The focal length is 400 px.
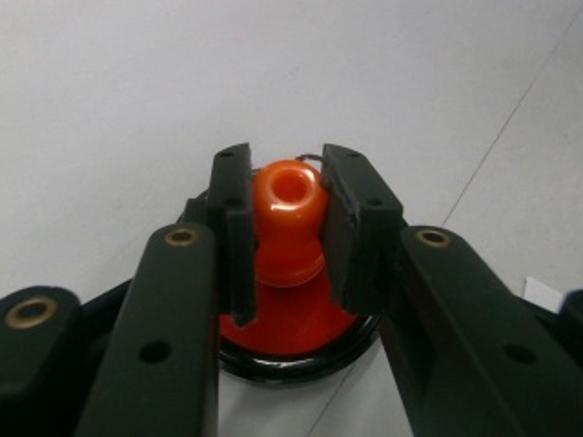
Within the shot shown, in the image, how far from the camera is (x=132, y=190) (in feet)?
0.46

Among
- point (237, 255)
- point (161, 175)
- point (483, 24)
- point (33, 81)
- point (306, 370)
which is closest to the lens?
point (237, 255)

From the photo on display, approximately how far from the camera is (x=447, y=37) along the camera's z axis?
0.20m

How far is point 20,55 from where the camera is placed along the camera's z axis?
0.579 feet

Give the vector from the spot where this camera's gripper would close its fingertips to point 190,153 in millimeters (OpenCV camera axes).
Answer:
(-35, -21, 43)

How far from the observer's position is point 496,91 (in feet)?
0.58

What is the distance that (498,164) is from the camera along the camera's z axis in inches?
6.14

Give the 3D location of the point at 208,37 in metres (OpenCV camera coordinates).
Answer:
(-0.041, -0.088, 0.189)

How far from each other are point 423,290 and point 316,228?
4.0 centimetres

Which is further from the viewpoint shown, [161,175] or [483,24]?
[483,24]

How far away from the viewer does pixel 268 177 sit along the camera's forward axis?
96mm

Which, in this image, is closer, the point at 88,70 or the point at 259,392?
the point at 259,392

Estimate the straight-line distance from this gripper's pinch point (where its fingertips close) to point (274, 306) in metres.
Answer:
0.03

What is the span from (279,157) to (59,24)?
141mm

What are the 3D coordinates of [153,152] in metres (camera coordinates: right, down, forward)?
(-0.054, -0.026, 0.151)

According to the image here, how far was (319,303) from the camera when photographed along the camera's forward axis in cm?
10.4

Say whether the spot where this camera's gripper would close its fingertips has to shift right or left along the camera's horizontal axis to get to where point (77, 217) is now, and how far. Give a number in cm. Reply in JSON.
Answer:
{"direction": "left", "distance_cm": 7.1}

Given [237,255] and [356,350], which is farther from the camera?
[356,350]

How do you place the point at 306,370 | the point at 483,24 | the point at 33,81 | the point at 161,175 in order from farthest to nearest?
1. the point at 483,24
2. the point at 33,81
3. the point at 161,175
4. the point at 306,370

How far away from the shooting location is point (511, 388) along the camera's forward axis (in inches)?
1.79

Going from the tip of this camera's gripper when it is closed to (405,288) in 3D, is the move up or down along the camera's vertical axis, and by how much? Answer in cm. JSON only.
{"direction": "down", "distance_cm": 1.7}

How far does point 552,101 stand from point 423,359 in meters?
0.16

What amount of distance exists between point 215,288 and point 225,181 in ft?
0.09

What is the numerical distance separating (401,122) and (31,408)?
155 millimetres

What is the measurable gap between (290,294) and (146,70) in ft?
0.43

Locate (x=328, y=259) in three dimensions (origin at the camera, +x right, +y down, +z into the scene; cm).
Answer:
(0.9, 1.0, 9.5)

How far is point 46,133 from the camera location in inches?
6.01
